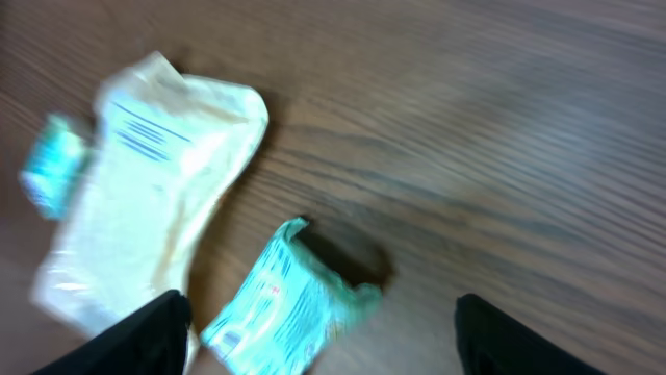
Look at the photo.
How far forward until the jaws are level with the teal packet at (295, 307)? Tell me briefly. Something like 7.5 cm.
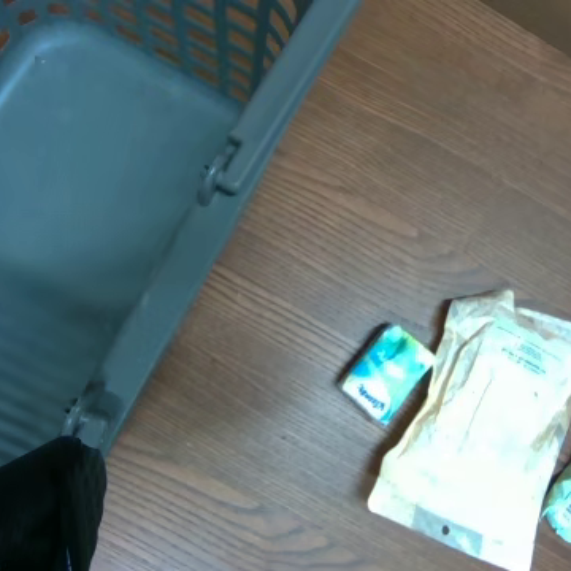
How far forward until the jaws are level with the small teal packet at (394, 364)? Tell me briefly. Something like 29.6 cm.
